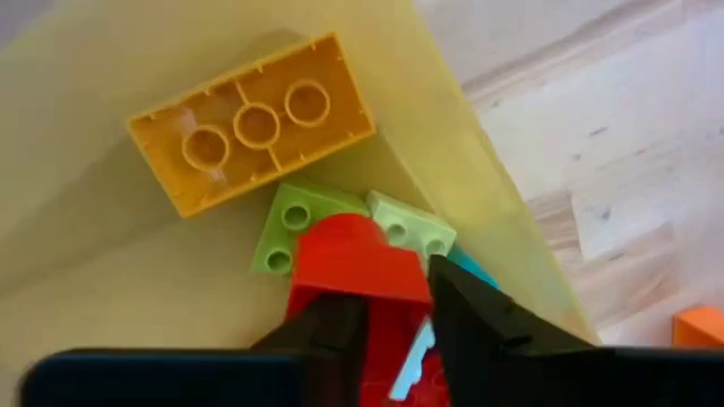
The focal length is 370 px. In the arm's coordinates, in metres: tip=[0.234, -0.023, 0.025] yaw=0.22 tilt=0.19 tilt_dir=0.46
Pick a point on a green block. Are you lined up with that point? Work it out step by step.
Green block: at (419, 232)
Going straight down, the gripper lands at: (382, 242)
Error right in the picture ≈ 0.014 m
Error up in the picture ≈ 0.002 m
Picture right, in the arm's axes = (cos(yaw), sin(yaw)) = (cos(0.22), sin(0.22)) = (0.976, 0.218)
Picture up, in the arm's axes = (-sin(yaw), cos(yaw)) = (-0.218, 0.976)
Move = error right · picture right + error up · picture up = 0.014 · (0.976, 0.218) + 0.002 · (-0.218, 0.976) = (0.013, 0.005) m
Goal = tip + move = (0.234, -0.023) + (0.013, 0.005) = (0.247, -0.018) m
Distance to move = √(0.013² + 0.005²) = 0.014 m
Lined up (within 0.02 m)? 0.014 < 0.02, so yes
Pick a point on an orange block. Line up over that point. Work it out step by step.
Orange block: at (699, 321)
Going straight down, the gripper lands at: (382, 242)
Error right in the picture ≈ 0.170 m
Error up in the picture ≈ -0.063 m
Picture right, in the arm's axes = (cos(yaw), sin(yaw)) = (cos(0.22), sin(0.22)) = (0.976, 0.218)
Picture up, in the arm's axes = (-sin(yaw), cos(yaw)) = (-0.218, 0.976)
Move = error right · picture right + error up · picture up = 0.170 · (0.976, 0.218) + (-0.063) · (-0.218, 0.976) = (0.180, -0.024) m
Goal = tip + move = (0.234, -0.023) + (0.180, -0.024) = (0.414, -0.047) m
Distance to move = √(0.180² + (-0.024)²) = 0.182 m
Lined up already (within 0.02 m)? 0.182 ≥ 0.02, so no
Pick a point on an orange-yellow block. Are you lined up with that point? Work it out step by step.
Orange-yellow block: at (277, 113)
Going straight down, the gripper lands at: (382, 242)
Error right in the picture ≈ -0.033 m
Error up in the picture ≈ 0.045 m
Picture right, in the arm's axes = (cos(yaw), sin(yaw)) = (cos(0.22), sin(0.22)) = (0.976, 0.218)
Picture up, in the arm's axes = (-sin(yaw), cos(yaw)) = (-0.218, 0.976)
Move = error right · picture right + error up · picture up = -0.033 · (0.976, 0.218) + 0.045 · (-0.218, 0.976) = (-0.042, 0.037) m
Goal = tip + move = (0.234, -0.023) + (-0.042, 0.037) = (0.192, 0.014) m
Distance to move = √((-0.042)² + 0.037²) = 0.056 m
Lined up (within 0.02 m)? 0.056 ≥ 0.02, so no
